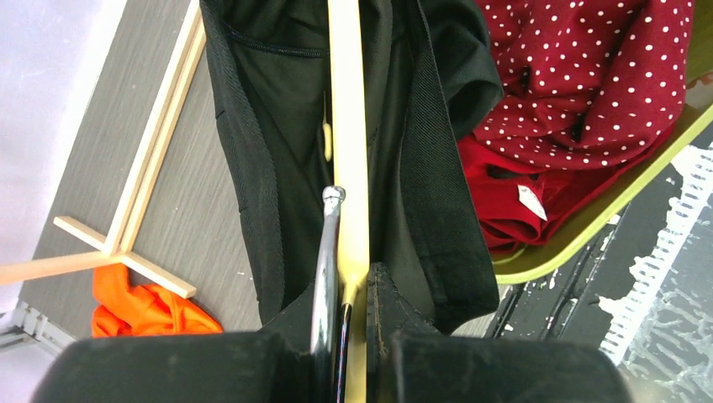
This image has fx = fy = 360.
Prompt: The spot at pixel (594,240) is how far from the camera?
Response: I'd estimate 16.8 in.

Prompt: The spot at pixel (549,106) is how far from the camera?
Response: I'd estimate 11.4 in.

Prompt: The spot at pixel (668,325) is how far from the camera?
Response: I'd estimate 16.1 in.

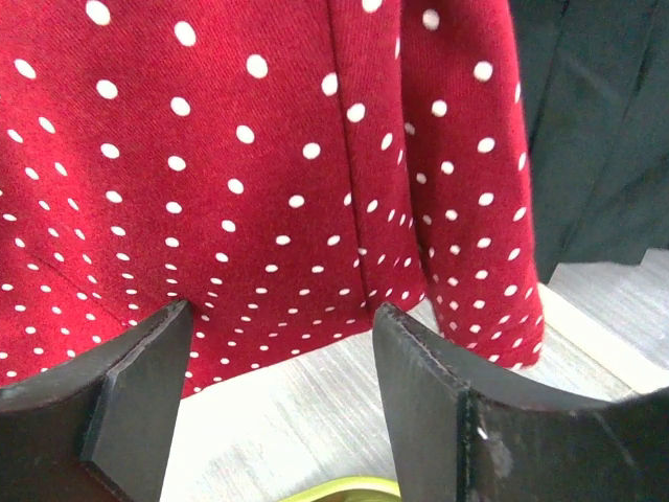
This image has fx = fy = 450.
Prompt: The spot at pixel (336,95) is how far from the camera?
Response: I'd estimate 3.9 in.

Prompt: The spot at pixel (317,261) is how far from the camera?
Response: I'd estimate 5.2 in.

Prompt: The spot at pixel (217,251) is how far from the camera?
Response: I'd estimate 4.9 in.

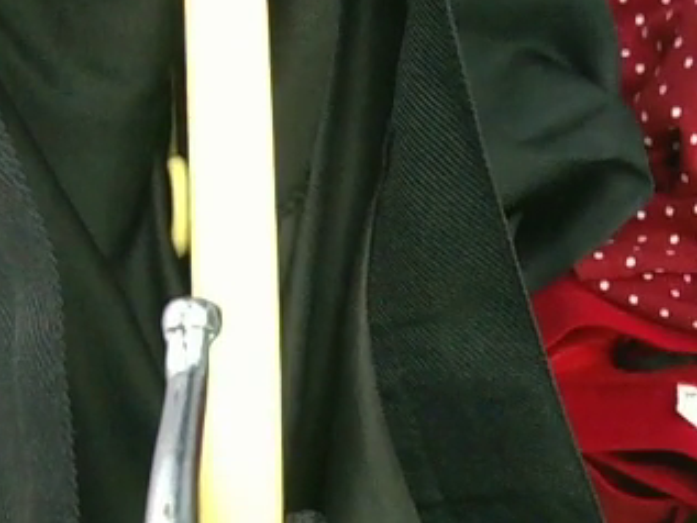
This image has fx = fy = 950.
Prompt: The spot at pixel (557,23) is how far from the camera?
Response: I'd estimate 14.9 in.

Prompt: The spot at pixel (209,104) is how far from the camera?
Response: I'd estimate 5.1 in.

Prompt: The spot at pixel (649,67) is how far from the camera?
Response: I'd estimate 15.5 in.

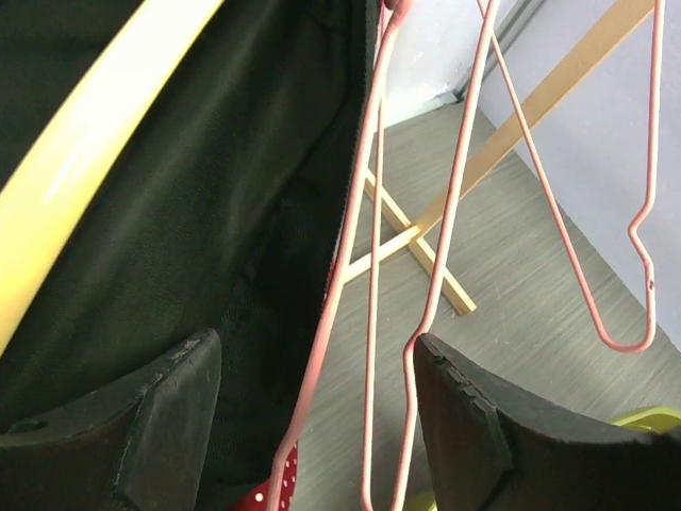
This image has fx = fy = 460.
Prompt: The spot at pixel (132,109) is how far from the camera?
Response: I'd estimate 3.6 in.

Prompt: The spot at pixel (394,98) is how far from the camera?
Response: I'd estimate 30.1 in.

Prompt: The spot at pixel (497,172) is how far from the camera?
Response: I'd estimate 32.1 in.

